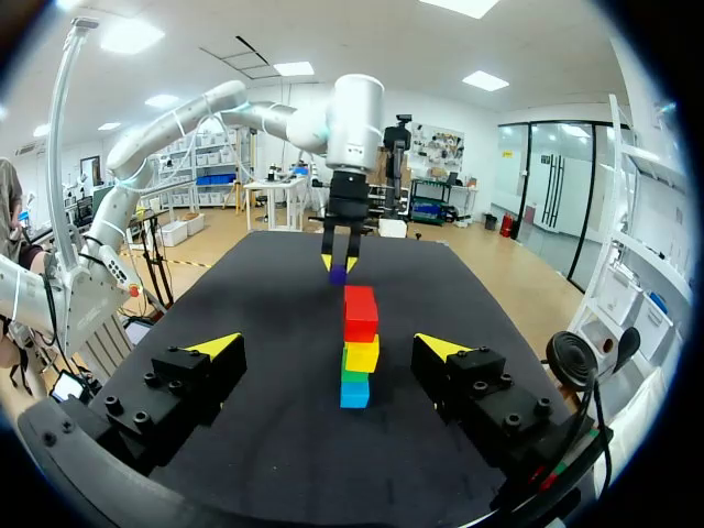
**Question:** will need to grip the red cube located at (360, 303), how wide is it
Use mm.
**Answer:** Probably around 31 millimeters.

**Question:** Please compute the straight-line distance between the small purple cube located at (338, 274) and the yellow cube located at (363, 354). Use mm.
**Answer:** About 263 millimeters apart.

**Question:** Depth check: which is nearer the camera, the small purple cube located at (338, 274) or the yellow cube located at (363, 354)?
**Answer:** It's the yellow cube.

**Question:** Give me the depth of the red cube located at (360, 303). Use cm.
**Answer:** About 23.2 centimeters.

